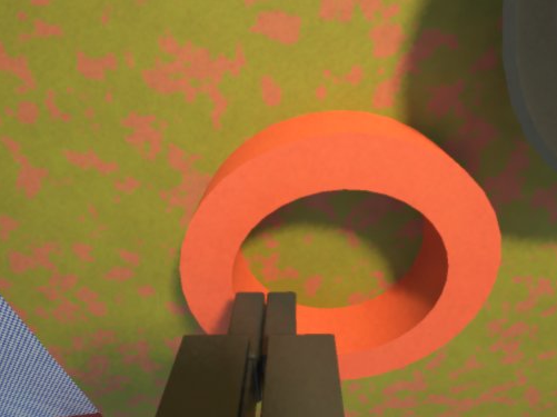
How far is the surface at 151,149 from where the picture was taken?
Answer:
12 centimetres.
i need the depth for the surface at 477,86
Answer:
10 centimetres.
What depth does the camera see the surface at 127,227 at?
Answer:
14 centimetres.
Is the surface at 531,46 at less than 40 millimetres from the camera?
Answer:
No.
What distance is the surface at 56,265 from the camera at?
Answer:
15 centimetres.
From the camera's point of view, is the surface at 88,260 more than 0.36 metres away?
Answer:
No.
